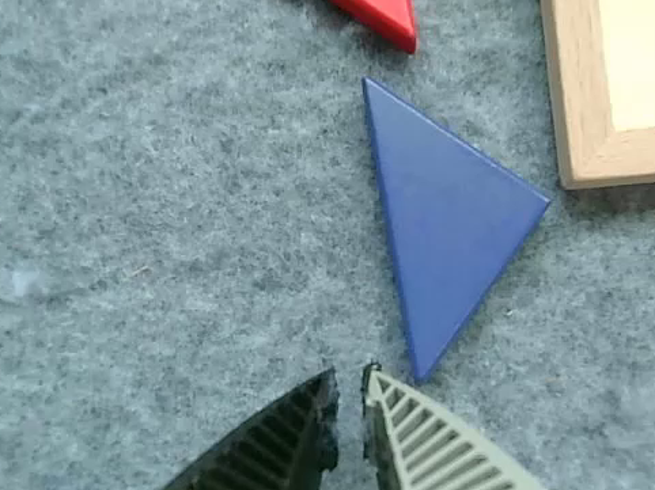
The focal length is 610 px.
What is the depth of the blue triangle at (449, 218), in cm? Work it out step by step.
Actual size ≈ 3.3 cm
Edge pixels: (388, 230), (548, 200)
Size in the image = √((548 − 388)² + (230 − 200)²) = 163 px
Depth = focal length × actual size ÷ size in the image = 610 × 3.3 ÷ 163 = 12.3 cm
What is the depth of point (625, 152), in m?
0.12
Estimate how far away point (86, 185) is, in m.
0.14
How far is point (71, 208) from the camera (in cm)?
13.9
